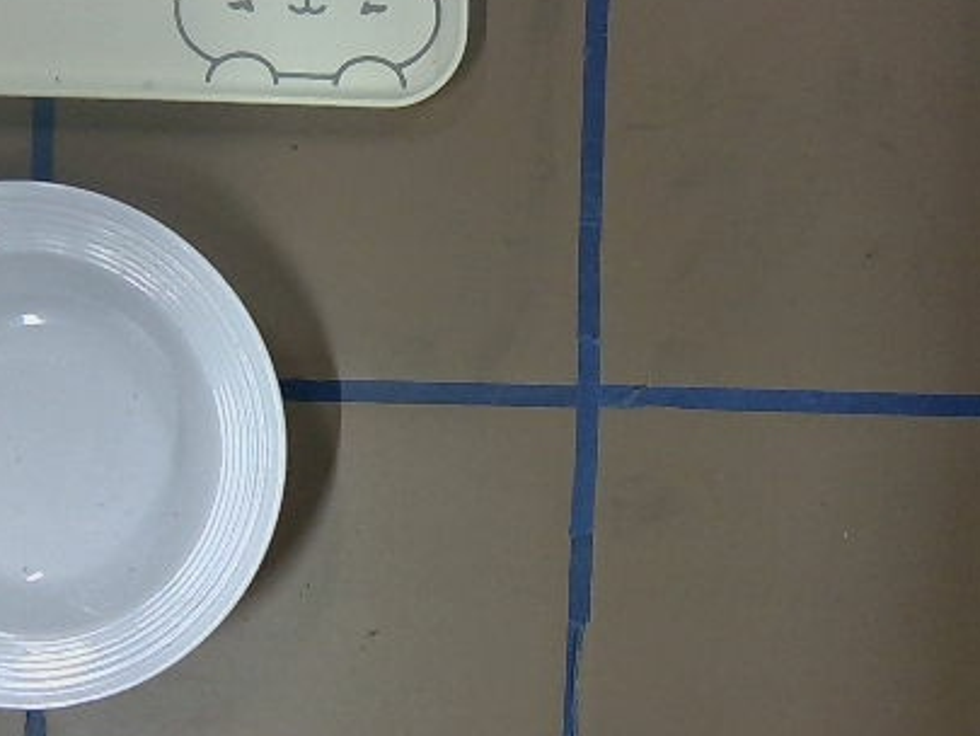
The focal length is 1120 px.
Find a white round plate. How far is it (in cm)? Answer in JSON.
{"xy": [27, 444], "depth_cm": 49.5}
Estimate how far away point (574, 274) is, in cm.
49.7
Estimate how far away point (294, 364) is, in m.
0.499
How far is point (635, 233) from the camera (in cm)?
49.6
